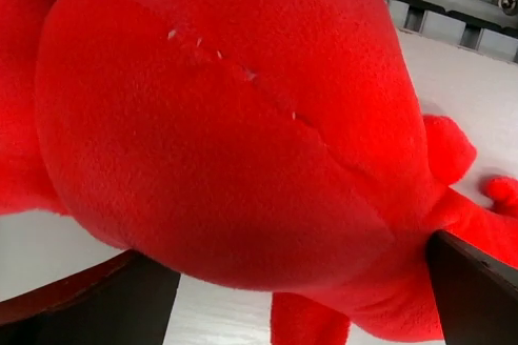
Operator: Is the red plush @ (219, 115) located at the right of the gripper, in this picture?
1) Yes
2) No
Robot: 2
